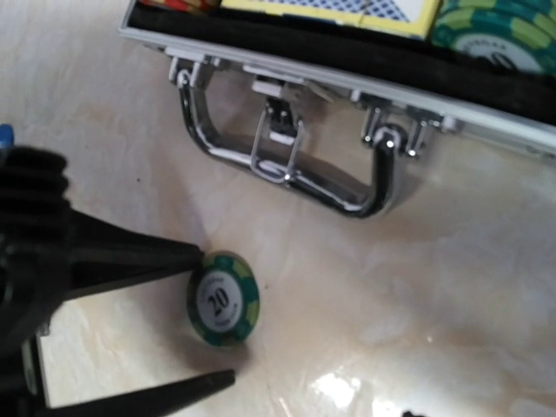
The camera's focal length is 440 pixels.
- Which one is more in the foreground, the spot at pixel <182, 243> or the spot at pixel <549, 293>? Return JSON.
- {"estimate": "spot at pixel <549, 293>"}
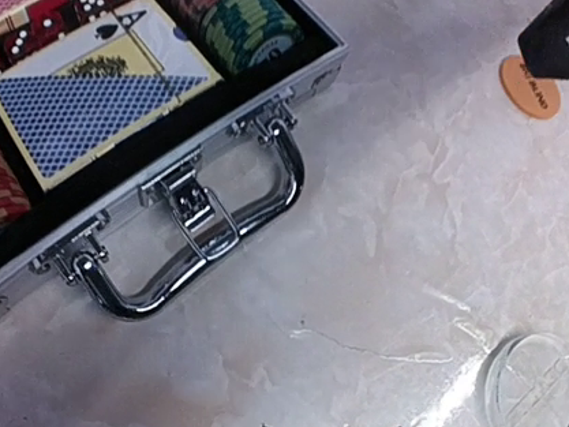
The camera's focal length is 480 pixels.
- Which one is more in the foreground, the spot at pixel <429, 8> or the spot at pixel <332, 56>? Return JSON.
- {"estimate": "spot at pixel <332, 56>"}
